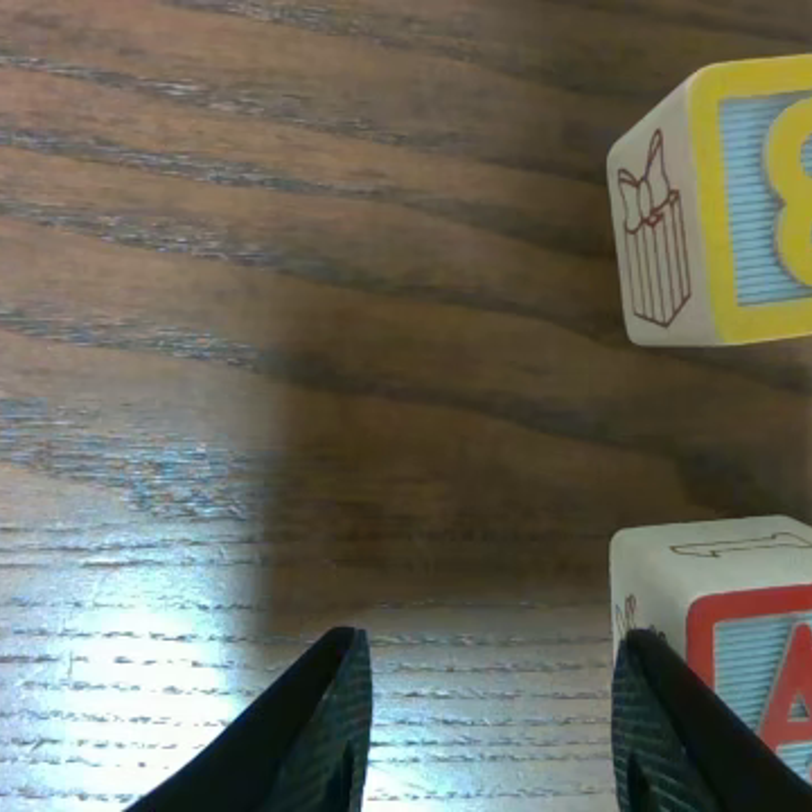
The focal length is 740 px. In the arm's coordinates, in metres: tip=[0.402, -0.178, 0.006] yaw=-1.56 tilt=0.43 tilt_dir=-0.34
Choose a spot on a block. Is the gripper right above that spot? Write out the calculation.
Block: at (779, 172)
Spot straight below the gripper: (464, 626)
Offset right in the image ≈ 0.030 m
Offset up in the image ≈ 0.061 m
Image right, in the arm's axes = (cos(yaw), sin(yaw)) = (cos(-1.56), sin(-1.56)) = (0.011, -1.000)
Image up, in the arm's axes = (-sin(yaw), cos(yaw)) = (1.000, 0.011)
Move = offset right × image right + offset up × image up = 0.030 × (0.011, -1.000) + 0.061 × (1.000, 0.011) = (0.061, -0.029) m
Target = tip + move = (0.402, -0.178) + (0.061, -0.029) = (0.463, -0.207) m
Length of the move = √(0.061² + (-0.029)²) = 0.068 m
Lined up (within 0.02 m)? 0.068 ≥ 0.02, so no
